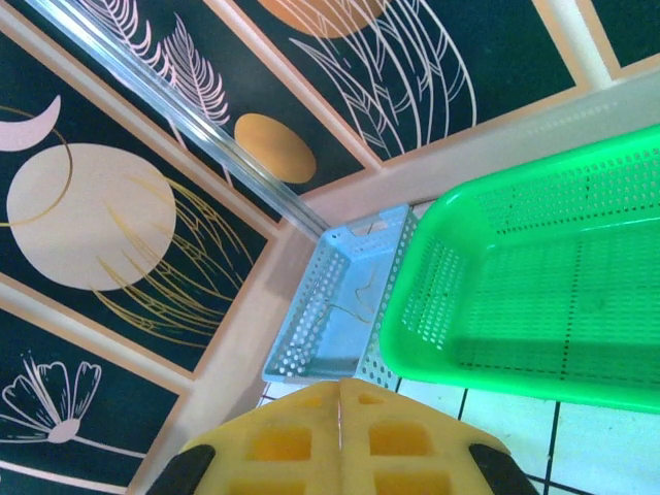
Query: Tell me how far it is between the surface at (415, 174) and the surface at (528, 391). No need to be exact.
Result: 45 cm
Query: What's the range from the camera to the surface at (409, 411)? No need to be exact.
Result: 7 cm
Query: How far back from the lens is the surface at (248, 434)? No need to be exact.
Result: 7 cm
